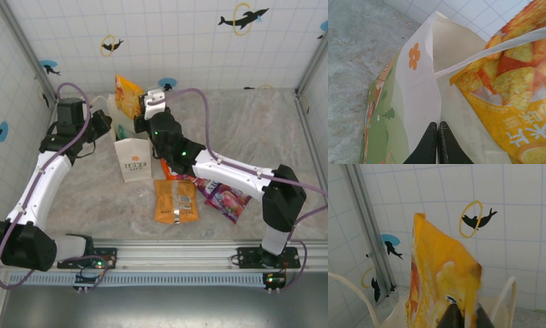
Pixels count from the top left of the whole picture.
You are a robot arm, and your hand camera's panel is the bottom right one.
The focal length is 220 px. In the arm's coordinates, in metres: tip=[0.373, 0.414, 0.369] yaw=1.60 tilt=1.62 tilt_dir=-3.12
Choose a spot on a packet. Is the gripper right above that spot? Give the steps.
Packet: at (434, 285)
Going straight down, the gripper lands at: (464, 315)
Gap right in the picture ≈ -0.014 m
Gap up in the picture ≈ 0.020 m
Picture right, in the arm's axes = (cos(yaw), sin(yaw)) = (cos(1.60), sin(1.60)) = (-0.029, 1.000)
Picture up, in the arm's axes = (-sin(yaw), cos(yaw)) = (-1.000, -0.029)
Move = gap right × picture right + gap up × picture up = -0.014 × (-0.029, 1.000) + 0.020 × (-1.000, -0.029) = (-0.020, -0.015) m
Target = tip + move = (0.373, 0.414) + (-0.020, -0.015) = (0.353, 0.399) m
Length of the move = √((-0.020)² + (-0.015)²) = 0.025 m
Lined up (within 0.02 m)? 0.025 ≥ 0.02, so no
